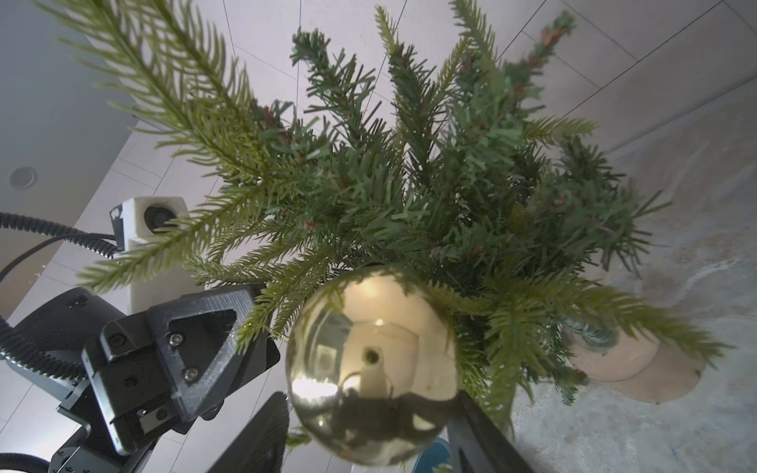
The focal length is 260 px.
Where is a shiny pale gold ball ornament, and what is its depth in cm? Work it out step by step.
Pixel: (371, 367)
Opposite edges: (292, 403), (452, 332)
Size in pixels = √((452 - 292)² + (403 - 332)²) = 175 px
Physical size ≈ 5.3 cm
Distance = focal length × physical size / size in pixels = 260 × 5.3 / 175 = 7.9 cm
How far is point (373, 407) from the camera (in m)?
0.074
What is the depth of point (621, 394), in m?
0.247
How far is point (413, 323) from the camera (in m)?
0.080
